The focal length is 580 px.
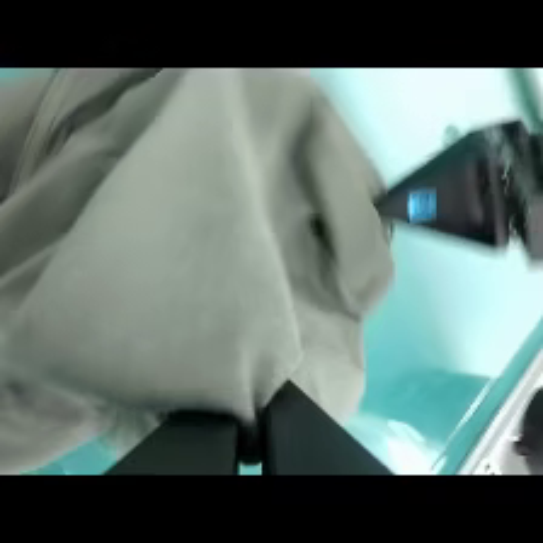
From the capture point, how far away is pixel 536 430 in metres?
0.58

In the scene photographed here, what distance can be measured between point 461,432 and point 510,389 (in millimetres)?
90

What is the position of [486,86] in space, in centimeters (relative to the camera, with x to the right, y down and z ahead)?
(23.4, -19.6, 58.4)

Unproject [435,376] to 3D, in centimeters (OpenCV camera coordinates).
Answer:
(16.6, 8.8, 53.2)

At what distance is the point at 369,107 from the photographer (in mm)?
480

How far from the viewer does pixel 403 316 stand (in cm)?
50.5

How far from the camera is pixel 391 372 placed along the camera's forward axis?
49.7cm

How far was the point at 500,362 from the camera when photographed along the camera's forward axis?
1.952 ft

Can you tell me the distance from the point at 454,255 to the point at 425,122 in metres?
0.13

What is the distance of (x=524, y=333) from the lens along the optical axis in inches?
24.47

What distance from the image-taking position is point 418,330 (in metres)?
0.52

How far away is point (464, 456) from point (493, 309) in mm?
149

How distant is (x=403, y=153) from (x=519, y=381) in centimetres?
28.4

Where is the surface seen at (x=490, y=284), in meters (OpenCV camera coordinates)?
(0.239, 0.004, 0.584)

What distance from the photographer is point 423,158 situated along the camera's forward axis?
1.712ft

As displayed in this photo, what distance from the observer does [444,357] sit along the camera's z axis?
0.54m

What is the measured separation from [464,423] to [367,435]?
0.440ft

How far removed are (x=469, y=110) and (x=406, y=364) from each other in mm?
258
